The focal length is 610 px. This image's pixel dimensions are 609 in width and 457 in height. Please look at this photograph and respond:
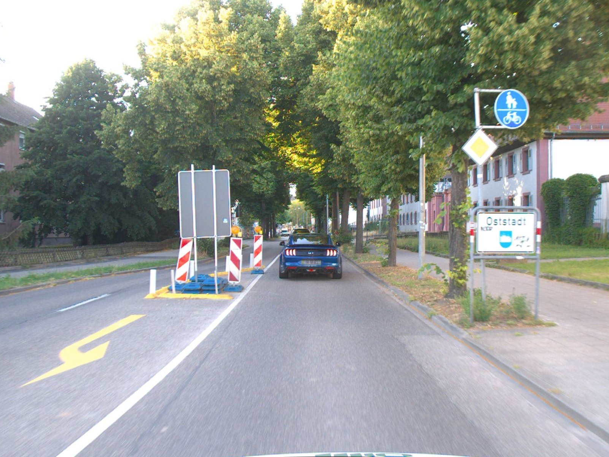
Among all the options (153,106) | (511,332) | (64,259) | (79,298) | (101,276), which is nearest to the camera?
(511,332)

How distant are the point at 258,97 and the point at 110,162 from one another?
1430 cm

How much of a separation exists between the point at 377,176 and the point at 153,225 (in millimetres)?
27059

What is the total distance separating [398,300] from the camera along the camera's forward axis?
514 inches

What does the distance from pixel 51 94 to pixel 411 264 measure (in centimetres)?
3072

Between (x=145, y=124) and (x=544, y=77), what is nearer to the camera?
(x=544, y=77)

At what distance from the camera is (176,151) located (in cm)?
3157

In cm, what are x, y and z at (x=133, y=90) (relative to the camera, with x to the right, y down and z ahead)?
(-844, -648, 3062)

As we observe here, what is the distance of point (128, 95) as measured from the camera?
30.6 metres

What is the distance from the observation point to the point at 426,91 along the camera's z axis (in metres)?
10.8

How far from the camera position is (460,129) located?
36.8ft

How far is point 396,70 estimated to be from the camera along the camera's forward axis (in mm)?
11013

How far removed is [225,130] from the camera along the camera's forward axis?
1302 inches

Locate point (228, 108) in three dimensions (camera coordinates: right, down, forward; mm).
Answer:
(-4039, -6110, 32973)

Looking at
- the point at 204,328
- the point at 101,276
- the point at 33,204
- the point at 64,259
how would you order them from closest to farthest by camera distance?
the point at 204,328 < the point at 101,276 < the point at 64,259 < the point at 33,204

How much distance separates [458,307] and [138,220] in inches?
1409

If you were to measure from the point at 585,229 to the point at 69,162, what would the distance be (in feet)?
104

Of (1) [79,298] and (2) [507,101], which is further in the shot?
(1) [79,298]

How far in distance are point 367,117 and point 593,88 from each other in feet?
32.6

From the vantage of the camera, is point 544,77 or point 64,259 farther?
point 64,259

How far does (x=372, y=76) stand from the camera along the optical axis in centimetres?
1184

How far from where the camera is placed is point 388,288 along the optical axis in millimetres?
15566

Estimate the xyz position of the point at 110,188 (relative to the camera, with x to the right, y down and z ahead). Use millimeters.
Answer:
(-12955, -2560, 41617)
